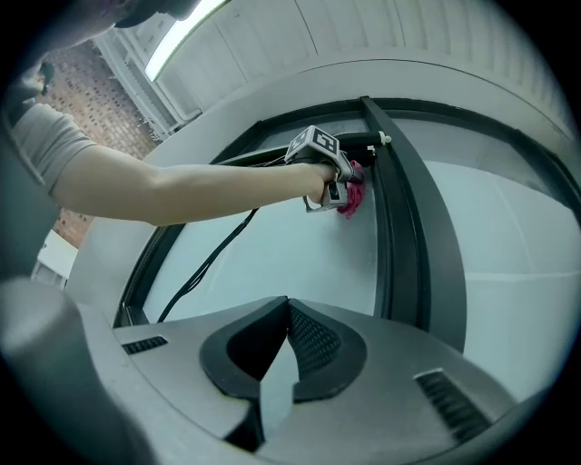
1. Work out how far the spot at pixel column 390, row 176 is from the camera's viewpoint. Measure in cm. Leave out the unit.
24.0
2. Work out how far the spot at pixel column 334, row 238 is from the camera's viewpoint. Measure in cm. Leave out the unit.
30.6
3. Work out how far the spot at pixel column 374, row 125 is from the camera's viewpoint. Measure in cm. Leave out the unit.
45.3
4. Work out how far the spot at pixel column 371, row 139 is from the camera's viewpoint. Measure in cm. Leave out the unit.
31.4
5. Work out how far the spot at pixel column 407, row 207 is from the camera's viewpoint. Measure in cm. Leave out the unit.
18.8
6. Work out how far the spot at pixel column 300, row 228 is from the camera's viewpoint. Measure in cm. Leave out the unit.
35.6
